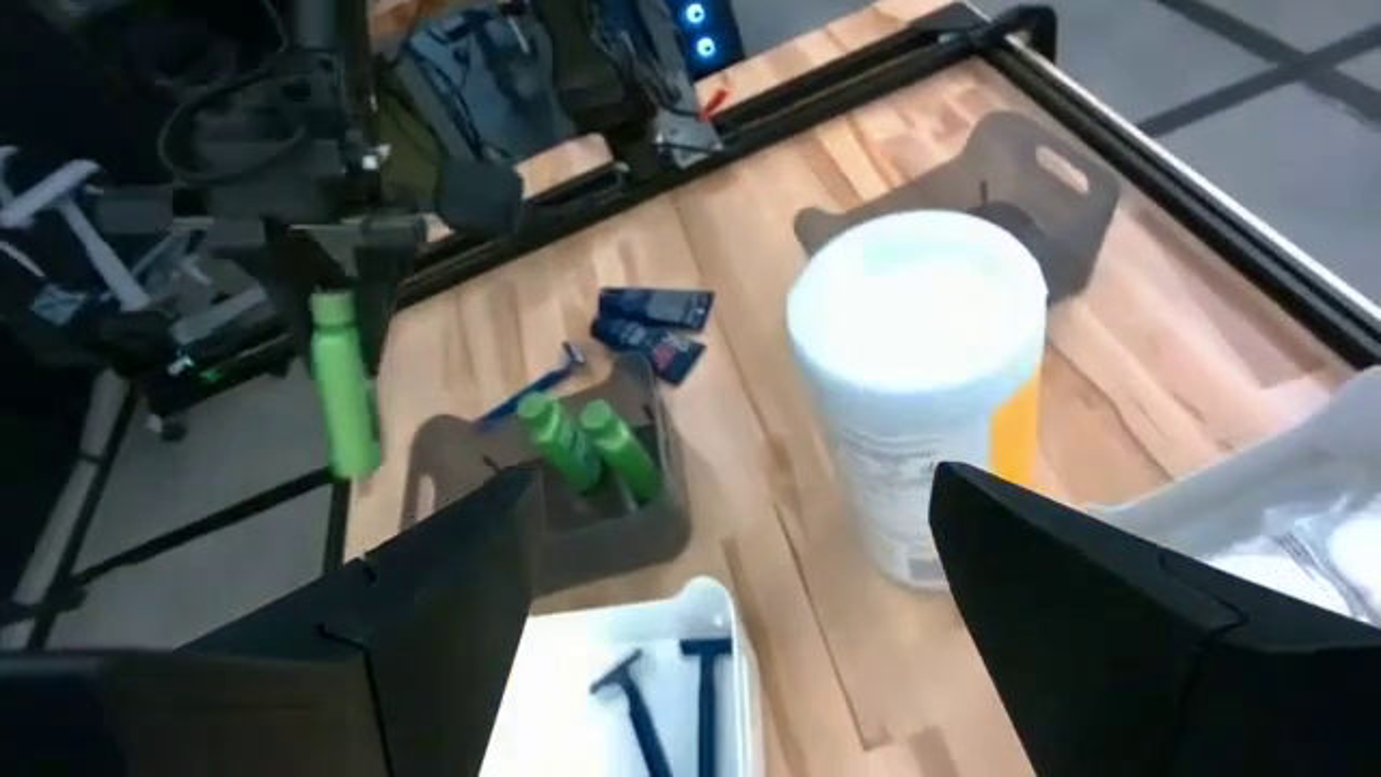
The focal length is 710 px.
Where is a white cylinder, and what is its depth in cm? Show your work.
Position in the image: (922, 389)
Endpoints: (828, 434), (1042, 353)
Span in pixels = sqrt((1042 - 828)**2 + (434 - 353)**2) = 229 px
Physical span ~ 9.3 cm
Distance = focal length * physical span / span in pixels = 710 * 9.3 / 229 = 28.8 cm
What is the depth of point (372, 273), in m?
0.343
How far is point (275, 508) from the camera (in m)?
1.947
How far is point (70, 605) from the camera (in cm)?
198.9
